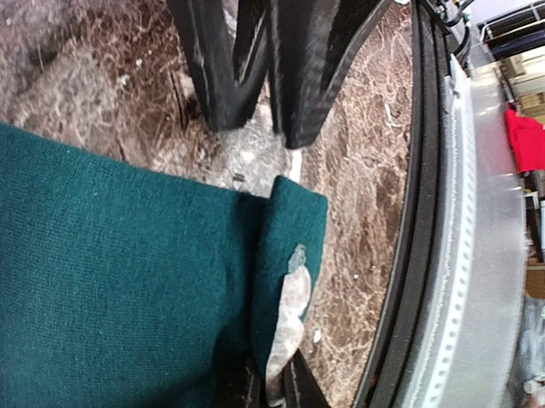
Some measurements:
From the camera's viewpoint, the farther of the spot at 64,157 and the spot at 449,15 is the spot at 449,15.
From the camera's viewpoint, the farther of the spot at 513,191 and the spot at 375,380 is the spot at 513,191.
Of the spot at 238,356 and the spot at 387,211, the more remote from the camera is the spot at 387,211.
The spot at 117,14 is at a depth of 81 mm.
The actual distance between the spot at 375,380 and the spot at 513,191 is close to 449 mm.
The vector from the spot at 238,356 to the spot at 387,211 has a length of 107 mm.
